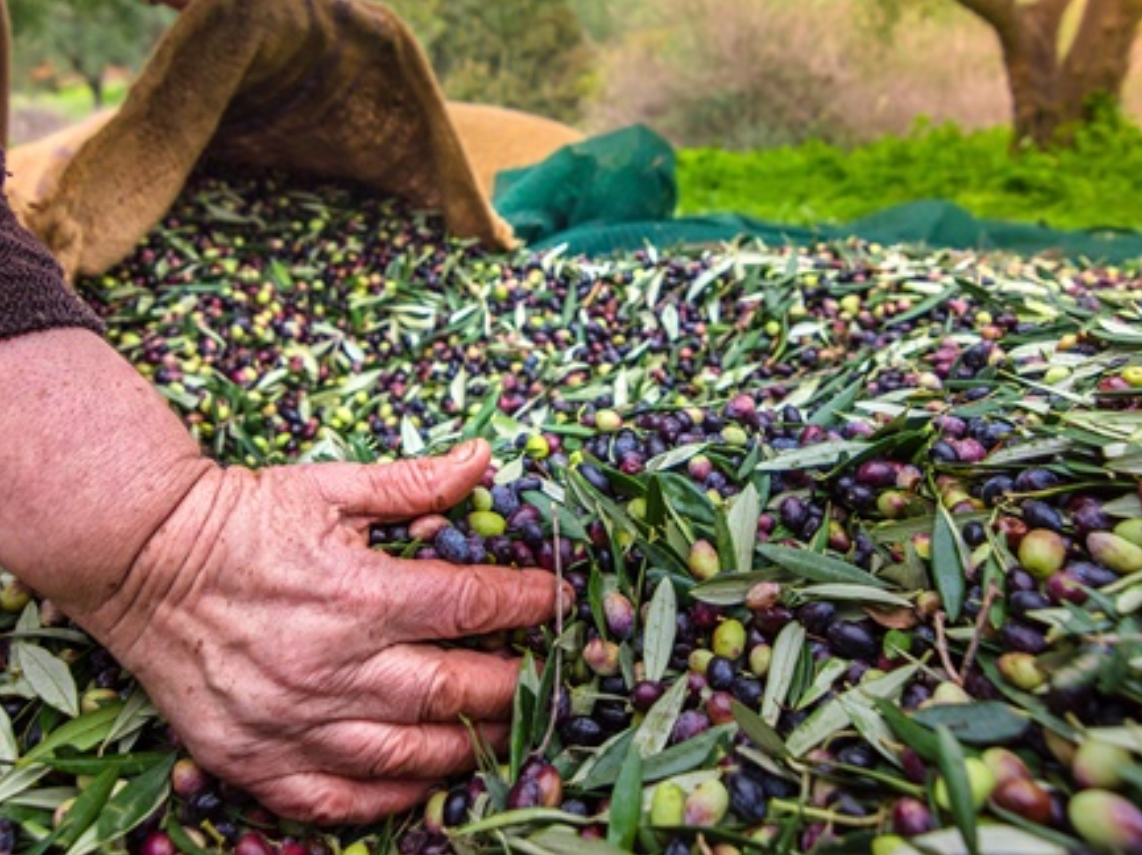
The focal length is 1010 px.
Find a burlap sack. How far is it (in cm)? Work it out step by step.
Pixel: (272, 117)
Edge pixels: (9, 154), (573, 133)
Size in the image = sqrt((573 - 9)^2 + (154 - 133)^2) = 564 px
Actual size: about 55.0 cm
Distance from the camera = focal length * actual size / size in the image = 1010 * 55.0 / 564 = 98.5 cm
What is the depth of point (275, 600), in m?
0.439
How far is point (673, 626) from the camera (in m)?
0.461
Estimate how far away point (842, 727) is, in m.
0.407
